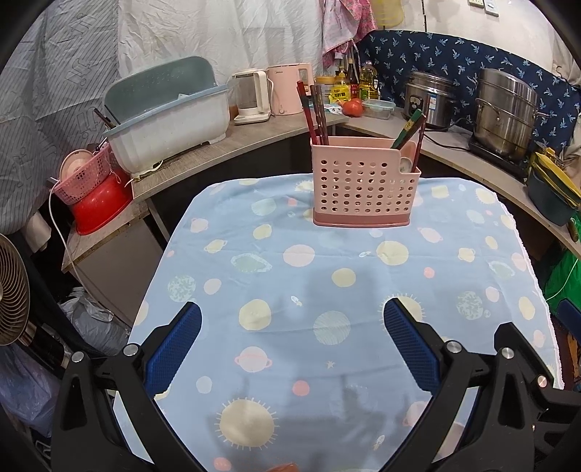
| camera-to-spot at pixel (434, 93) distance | 65 cm |
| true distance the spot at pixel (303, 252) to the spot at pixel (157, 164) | 53 cm |
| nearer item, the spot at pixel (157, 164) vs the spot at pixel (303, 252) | the spot at pixel (303, 252) |
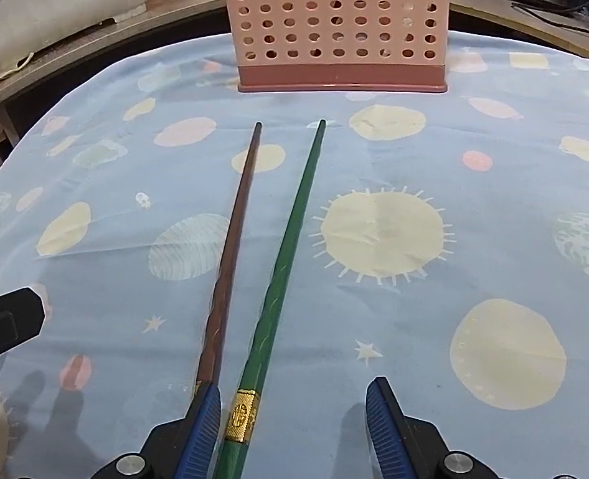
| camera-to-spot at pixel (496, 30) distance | 55 cm |
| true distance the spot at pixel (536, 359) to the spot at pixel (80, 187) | 30 cm |
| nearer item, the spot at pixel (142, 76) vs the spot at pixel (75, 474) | the spot at pixel (75, 474) |
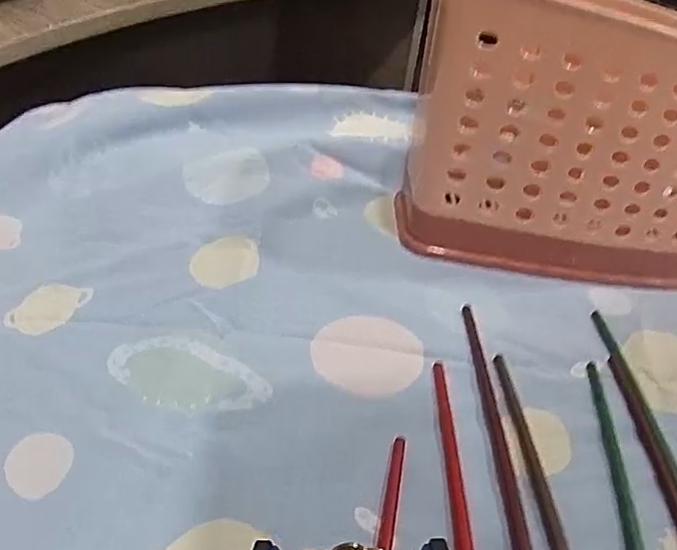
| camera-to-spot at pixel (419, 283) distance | 30 cm |
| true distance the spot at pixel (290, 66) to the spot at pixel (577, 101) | 86 cm |
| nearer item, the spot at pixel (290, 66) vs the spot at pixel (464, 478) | the spot at pixel (464, 478) |
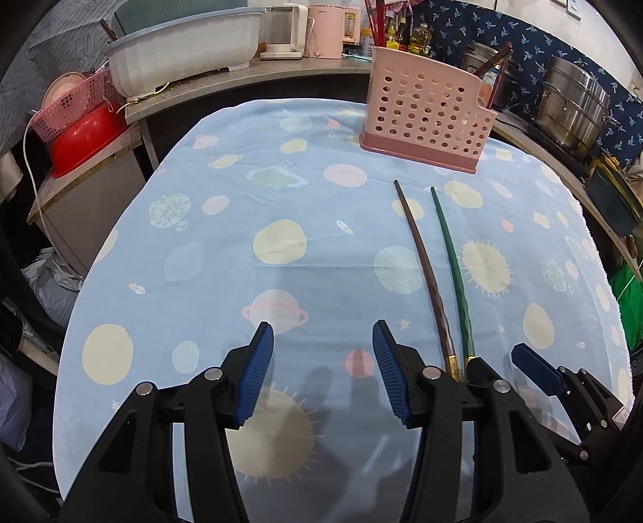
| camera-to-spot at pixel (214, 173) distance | 27 cm |
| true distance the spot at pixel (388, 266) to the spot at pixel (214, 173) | 23 cm |
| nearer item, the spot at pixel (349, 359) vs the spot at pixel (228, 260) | the spot at pixel (349, 359) |
